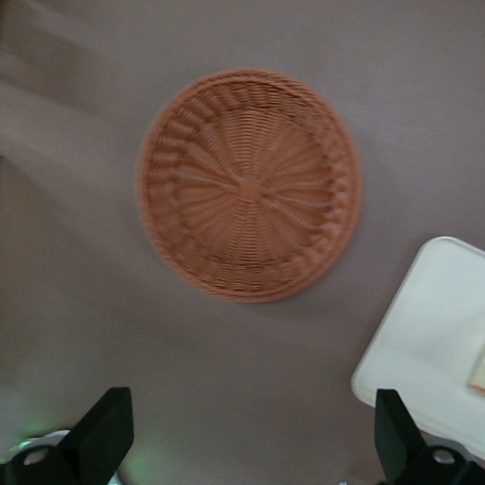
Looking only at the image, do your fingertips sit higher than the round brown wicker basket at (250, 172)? No
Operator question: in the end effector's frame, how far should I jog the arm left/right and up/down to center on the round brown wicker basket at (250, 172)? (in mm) Left 36 mm; up 104 mm
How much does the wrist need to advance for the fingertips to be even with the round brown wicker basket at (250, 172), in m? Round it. 0.42 m
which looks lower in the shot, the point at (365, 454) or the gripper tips The point at (365, 454)
